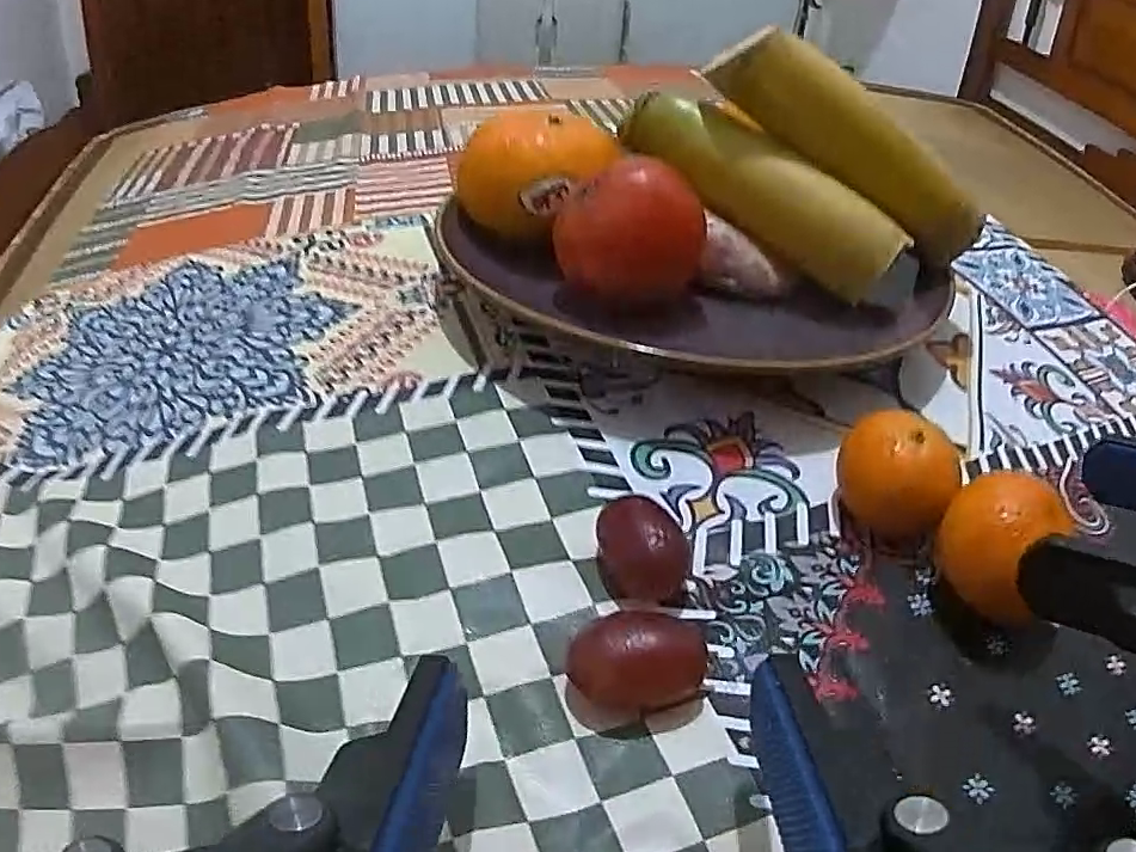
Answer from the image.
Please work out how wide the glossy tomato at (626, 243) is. 1.8 inches.
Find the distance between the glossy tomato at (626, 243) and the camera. 8.3 inches.
